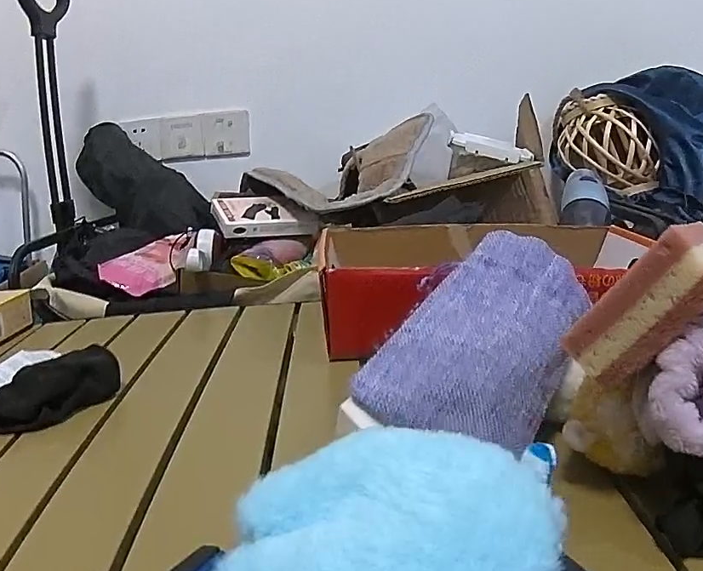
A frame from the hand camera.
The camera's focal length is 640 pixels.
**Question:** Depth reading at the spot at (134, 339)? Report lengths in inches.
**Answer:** 23.2 inches

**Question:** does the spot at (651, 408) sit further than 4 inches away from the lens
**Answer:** Yep

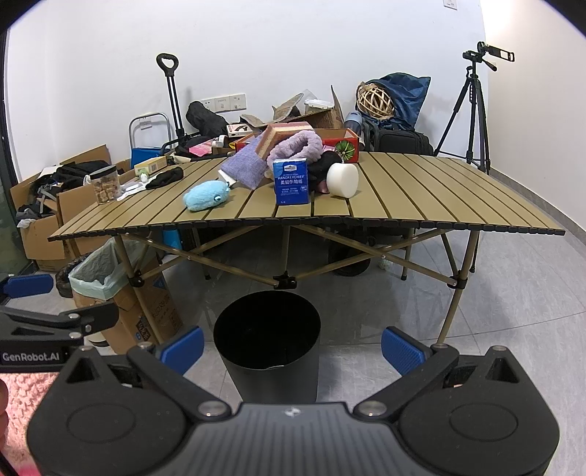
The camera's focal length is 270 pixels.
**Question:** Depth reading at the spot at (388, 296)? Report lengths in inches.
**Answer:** 39.0 inches

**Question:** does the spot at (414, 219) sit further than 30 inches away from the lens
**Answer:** Nope

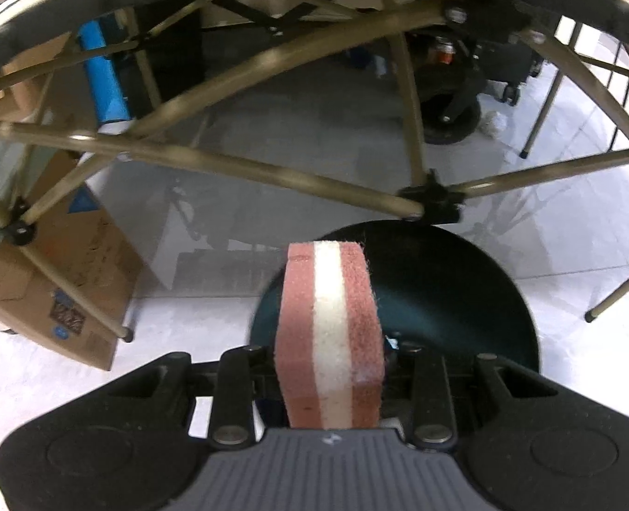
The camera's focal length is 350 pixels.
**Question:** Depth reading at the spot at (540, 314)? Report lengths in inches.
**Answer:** 20.2 inches

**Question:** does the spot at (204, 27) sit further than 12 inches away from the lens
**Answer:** Yep

